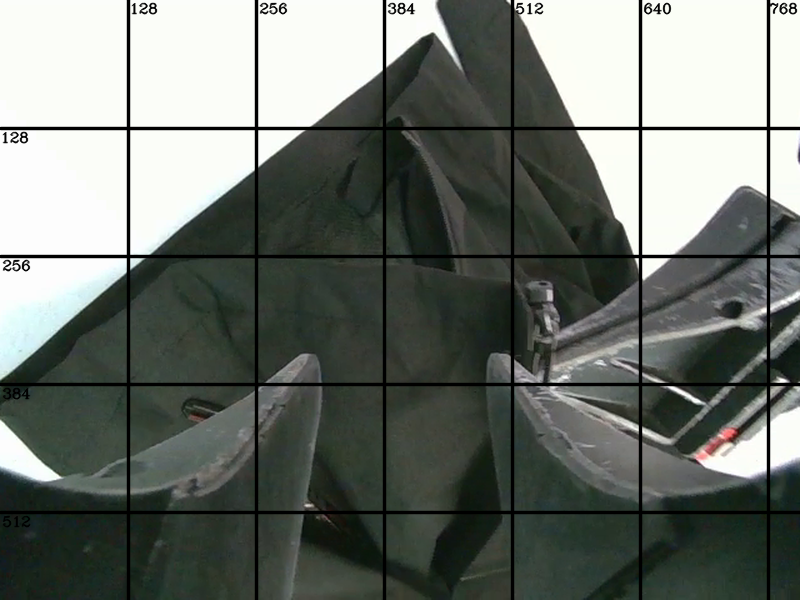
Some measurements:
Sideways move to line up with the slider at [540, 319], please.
right by 0.05 m
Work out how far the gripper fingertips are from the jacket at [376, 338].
0.09 m
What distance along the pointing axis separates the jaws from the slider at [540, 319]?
0.03 m
